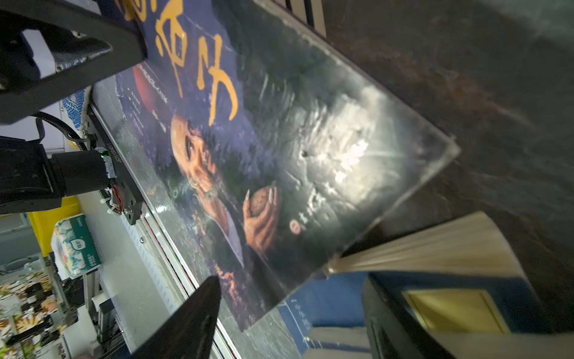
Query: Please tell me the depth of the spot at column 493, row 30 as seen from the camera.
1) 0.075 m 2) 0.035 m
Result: 1) 0.075 m
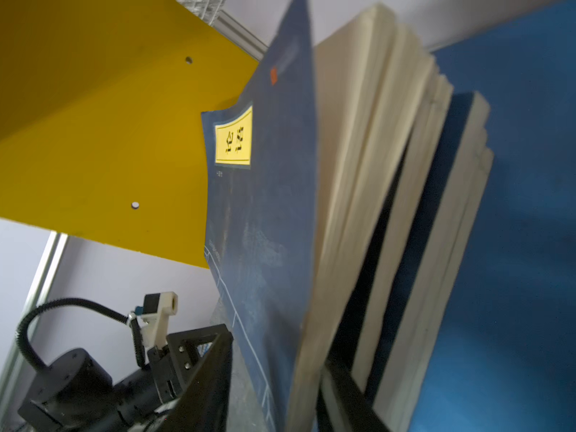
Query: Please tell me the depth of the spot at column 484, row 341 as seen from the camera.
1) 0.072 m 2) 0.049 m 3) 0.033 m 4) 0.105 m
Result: 4) 0.105 m
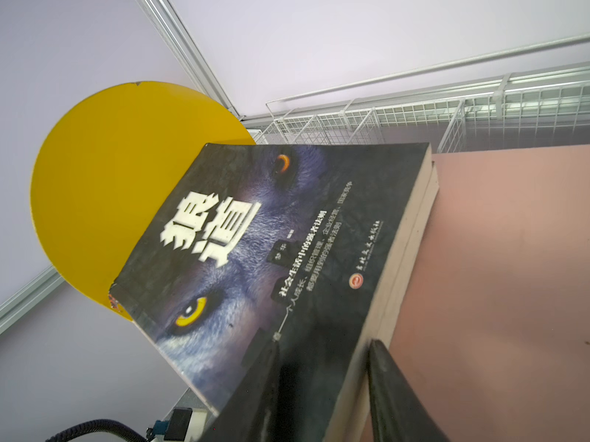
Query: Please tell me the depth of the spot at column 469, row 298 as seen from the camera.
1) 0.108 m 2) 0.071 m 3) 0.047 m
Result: 1) 0.108 m
